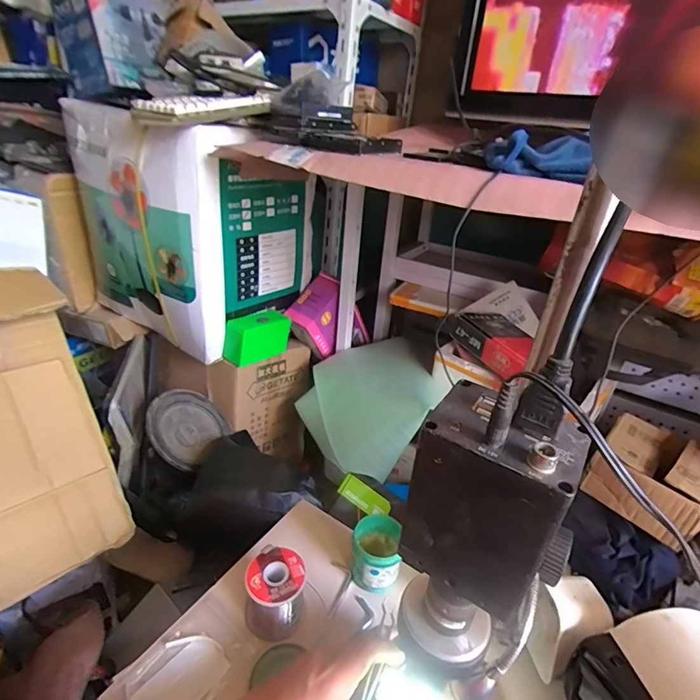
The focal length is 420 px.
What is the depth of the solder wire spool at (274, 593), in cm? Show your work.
Edges: (277, 546), (269, 642)
Real size ≈ 10.5 cm
Size in pixels = sqrt((277 - 269)^2 + (642 - 546)^2) = 96 px
Depth = focal length * real size / size in pixels = 420 * 10.5 / 96 = 45.9 cm
